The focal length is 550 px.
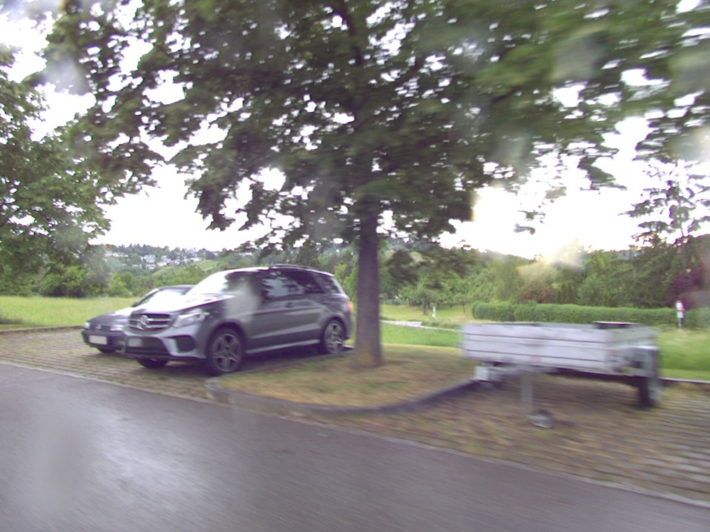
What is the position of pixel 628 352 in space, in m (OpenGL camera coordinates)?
(2.61, -0.81, -5.69)

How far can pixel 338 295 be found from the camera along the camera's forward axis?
11.1 m

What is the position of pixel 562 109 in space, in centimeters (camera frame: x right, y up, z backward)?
(183, 136, -518)

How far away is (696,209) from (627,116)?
44.7 meters

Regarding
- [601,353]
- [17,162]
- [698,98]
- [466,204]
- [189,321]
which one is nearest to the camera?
[698,98]

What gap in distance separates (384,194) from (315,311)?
439 centimetres

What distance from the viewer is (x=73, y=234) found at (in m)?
15.7

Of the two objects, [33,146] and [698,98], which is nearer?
[698,98]

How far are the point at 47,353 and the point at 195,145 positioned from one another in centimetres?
647

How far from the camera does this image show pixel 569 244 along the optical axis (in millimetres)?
56095

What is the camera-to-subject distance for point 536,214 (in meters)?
10.6

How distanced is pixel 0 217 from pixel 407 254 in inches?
617

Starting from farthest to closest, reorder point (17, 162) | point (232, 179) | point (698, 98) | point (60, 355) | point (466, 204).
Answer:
point (17, 162)
point (60, 355)
point (232, 179)
point (466, 204)
point (698, 98)

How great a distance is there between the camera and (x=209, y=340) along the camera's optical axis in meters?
7.91

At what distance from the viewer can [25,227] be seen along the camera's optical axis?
15.7 meters

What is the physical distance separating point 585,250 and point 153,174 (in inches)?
2075

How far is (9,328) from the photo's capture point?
1539 centimetres

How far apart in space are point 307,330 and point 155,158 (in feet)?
12.6

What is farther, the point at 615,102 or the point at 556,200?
the point at 556,200

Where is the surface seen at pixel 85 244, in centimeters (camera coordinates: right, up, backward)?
(-842, 64, -1652)

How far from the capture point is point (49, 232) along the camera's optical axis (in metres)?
18.5

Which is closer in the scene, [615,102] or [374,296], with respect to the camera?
[615,102]

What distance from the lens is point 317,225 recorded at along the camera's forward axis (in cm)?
1002
